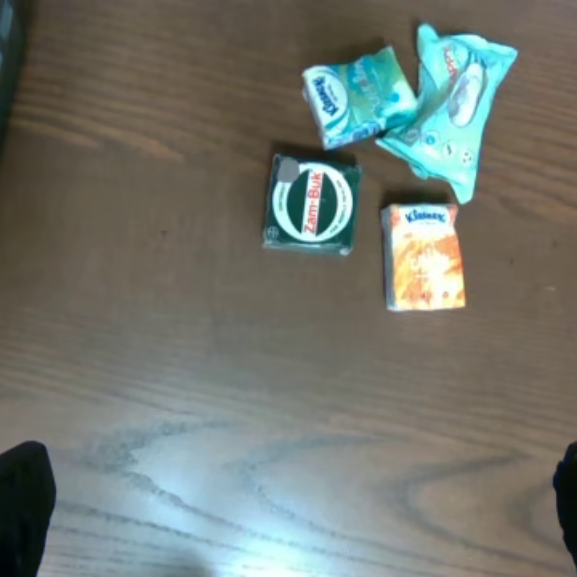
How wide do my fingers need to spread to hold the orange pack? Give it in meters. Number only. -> 0.053
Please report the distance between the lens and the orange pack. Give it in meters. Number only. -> 0.357
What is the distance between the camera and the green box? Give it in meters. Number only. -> 0.361
